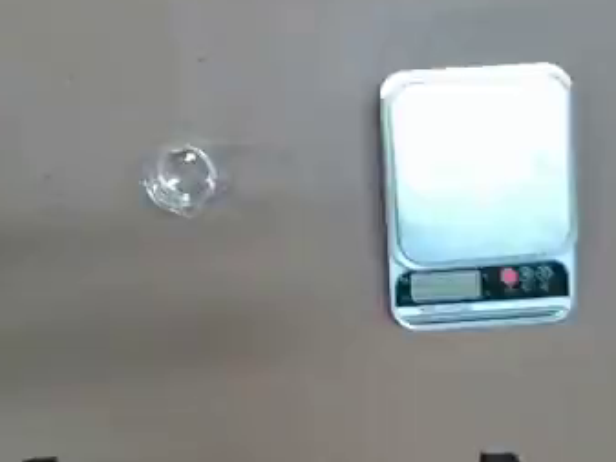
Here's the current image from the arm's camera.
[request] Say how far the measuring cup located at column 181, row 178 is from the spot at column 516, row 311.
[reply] The measuring cup located at column 181, row 178 and the spot at column 516, row 311 sit about 28.8 cm from each other.
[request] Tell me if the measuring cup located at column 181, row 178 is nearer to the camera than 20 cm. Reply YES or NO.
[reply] NO.
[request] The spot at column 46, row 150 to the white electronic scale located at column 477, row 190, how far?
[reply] The estimated distance from the white electronic scale located at column 477, row 190 to the spot at column 46, row 150 is 34.0 cm.
